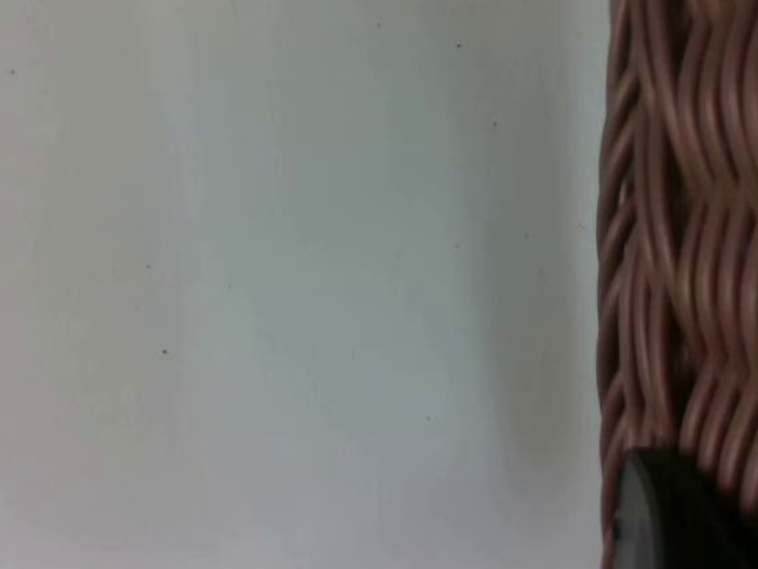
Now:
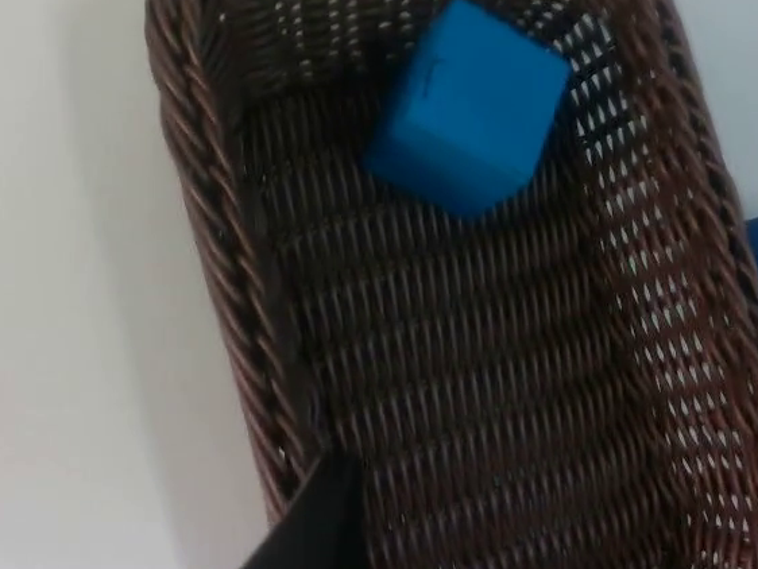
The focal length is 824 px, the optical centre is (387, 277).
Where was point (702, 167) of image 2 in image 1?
out of view
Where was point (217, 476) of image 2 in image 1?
out of view
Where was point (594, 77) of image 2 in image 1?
out of view
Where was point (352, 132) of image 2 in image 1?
out of view
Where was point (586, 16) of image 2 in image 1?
out of view
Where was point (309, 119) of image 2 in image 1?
out of view
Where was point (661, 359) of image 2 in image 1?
out of view
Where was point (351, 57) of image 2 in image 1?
out of view
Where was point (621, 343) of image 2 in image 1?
out of view
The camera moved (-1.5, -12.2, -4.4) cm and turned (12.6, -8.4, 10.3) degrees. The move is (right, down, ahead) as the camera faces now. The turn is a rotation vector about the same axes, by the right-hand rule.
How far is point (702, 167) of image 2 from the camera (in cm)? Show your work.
Same point in image 1: out of view, so can't triangulate
Depth: about 30.6 cm
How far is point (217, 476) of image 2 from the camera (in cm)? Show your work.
Same point in image 1: out of view, so can't triangulate
Depth: about 29.8 cm
